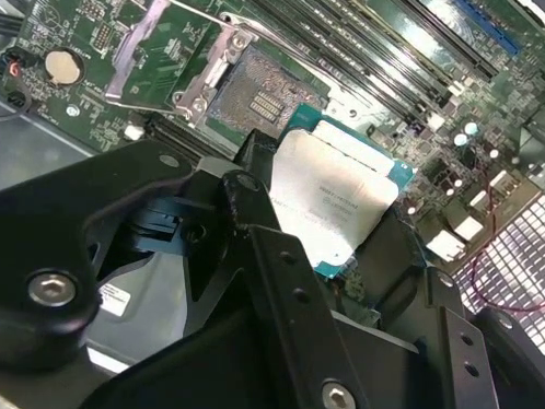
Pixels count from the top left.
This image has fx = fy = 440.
Q: which is nearer, the cpu at pixel (338, 194) or the spot at pixel (314, 81)
A: The cpu at pixel (338, 194).
Q: which is nearer, the spot at pixel (97, 24) or the spot at pixel (334, 371)
A: The spot at pixel (334, 371).
Q: which is nearer, the spot at pixel (72, 191) or the spot at pixel (455, 81)
A: The spot at pixel (72, 191).
Q: Give the depth of the spot at pixel (488, 387) relative to the camera.
A: Roughly 8.2 cm.
Q: how far away is the spot at pixel (421, 385) from the camera in this shot
A: Roughly 8.4 cm.
Q: Please estimate how far the cpu at pixel (338, 194) lies from the spot at pixel (314, 81).
A: Roughly 14.1 cm.
